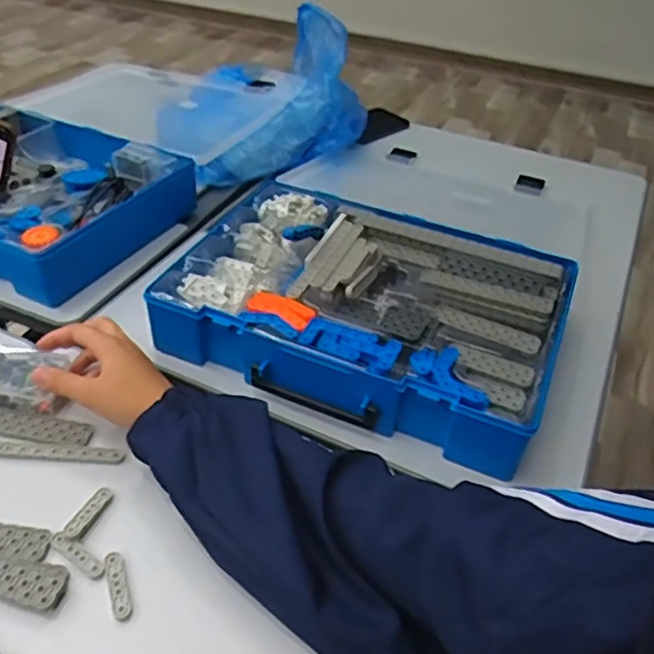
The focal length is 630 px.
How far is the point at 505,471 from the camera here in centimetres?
50.8

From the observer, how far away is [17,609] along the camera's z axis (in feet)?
1.32

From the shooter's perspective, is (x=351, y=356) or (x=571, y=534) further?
(x=351, y=356)

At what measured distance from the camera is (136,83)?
3.406 feet

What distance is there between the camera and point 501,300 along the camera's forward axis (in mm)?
599

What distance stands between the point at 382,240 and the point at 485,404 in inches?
9.64

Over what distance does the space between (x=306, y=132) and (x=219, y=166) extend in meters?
0.13

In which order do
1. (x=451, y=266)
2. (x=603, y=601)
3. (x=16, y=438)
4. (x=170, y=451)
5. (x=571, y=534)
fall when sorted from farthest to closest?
1. (x=451, y=266)
2. (x=16, y=438)
3. (x=170, y=451)
4. (x=571, y=534)
5. (x=603, y=601)

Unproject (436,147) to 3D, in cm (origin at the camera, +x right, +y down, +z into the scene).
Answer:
(16.6, -27.5, 97.7)

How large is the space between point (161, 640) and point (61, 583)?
8.0cm

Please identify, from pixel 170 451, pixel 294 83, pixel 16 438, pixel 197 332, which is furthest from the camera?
pixel 294 83

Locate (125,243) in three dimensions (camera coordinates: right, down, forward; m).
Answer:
(-0.229, -0.094, 0.706)

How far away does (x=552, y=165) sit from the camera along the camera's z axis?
928 millimetres

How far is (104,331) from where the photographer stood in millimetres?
537

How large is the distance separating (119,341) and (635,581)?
0.41m

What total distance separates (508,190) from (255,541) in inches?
25.99

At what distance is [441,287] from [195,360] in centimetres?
24.8

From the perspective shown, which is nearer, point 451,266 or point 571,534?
point 571,534

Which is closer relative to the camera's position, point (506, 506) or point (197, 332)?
point (506, 506)

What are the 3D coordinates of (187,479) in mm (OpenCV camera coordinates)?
(-100, 109, 443)

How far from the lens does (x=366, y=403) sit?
1.697 ft

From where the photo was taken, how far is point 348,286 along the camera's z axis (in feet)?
1.96

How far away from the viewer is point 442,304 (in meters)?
0.61
